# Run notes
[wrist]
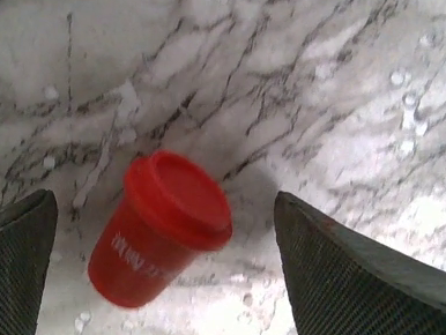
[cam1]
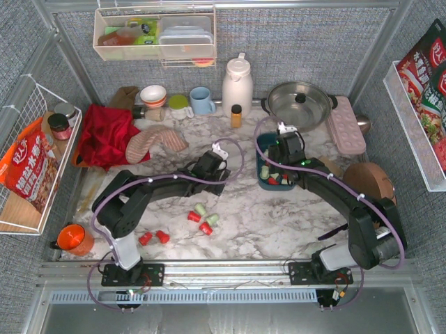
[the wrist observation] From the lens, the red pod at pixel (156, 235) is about 12 centimetres away.
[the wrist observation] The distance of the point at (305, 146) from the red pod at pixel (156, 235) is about 6 centimetres.
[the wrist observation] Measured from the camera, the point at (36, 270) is 12 centimetres away.
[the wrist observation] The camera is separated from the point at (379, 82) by 15 centimetres.
